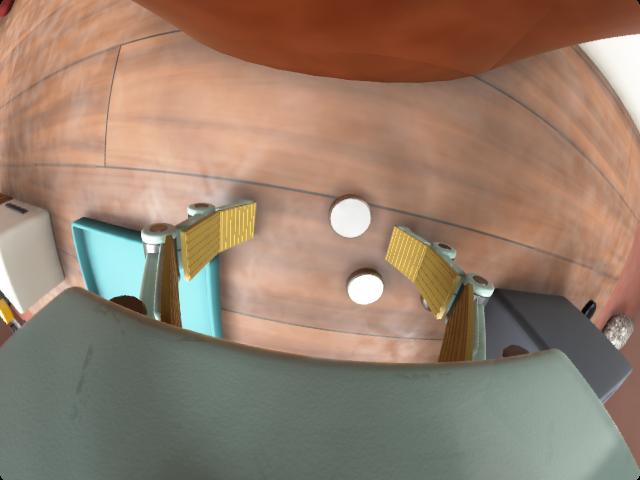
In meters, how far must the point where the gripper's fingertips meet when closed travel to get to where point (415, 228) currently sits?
0.082

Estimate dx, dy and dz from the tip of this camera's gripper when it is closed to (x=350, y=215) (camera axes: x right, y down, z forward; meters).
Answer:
(0.022, -0.012, -0.012)

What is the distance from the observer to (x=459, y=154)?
17.4cm

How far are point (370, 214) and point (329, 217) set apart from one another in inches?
1.29

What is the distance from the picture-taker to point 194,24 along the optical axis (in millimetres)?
85

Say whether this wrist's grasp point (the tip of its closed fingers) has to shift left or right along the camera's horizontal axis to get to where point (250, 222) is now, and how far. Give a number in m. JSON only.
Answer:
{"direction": "left", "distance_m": 0.060}

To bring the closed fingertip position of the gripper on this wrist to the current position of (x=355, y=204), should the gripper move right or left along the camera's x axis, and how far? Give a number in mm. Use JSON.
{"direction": "right", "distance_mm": 25}

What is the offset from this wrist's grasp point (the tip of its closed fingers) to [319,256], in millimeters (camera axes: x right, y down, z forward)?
(-3, 22, 13)

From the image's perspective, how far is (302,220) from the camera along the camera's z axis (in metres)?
0.201

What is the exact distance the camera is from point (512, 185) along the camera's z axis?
0.589 ft

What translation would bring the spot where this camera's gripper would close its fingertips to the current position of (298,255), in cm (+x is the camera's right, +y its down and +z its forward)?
(-2.2, 2.1, 1.3)

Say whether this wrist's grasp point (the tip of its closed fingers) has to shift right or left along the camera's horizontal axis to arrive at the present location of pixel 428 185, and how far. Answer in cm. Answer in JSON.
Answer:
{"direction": "right", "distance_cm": 9.0}

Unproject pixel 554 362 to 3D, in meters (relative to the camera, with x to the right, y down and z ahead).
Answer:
(0.051, 0.027, 0.029)

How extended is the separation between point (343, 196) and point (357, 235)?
0.111ft

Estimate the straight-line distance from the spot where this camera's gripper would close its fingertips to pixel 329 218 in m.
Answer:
0.015

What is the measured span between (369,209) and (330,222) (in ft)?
0.108

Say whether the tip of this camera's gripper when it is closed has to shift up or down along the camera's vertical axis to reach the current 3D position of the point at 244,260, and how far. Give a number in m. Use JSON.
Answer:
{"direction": "down", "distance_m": 0.026}

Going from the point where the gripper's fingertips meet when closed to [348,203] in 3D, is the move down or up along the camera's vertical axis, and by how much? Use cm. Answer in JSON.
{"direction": "up", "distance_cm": 2.1}

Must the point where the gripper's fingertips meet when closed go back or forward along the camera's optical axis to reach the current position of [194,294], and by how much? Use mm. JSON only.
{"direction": "forward", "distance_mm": 28}

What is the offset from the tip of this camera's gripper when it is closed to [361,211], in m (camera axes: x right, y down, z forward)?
(0.030, -0.015, -0.014)
